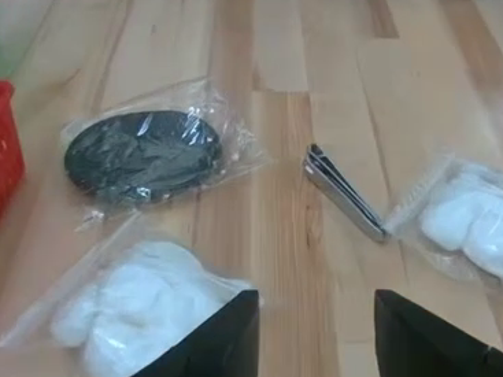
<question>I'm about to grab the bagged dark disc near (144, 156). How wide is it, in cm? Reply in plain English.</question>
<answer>10 centimeters wide.</answer>
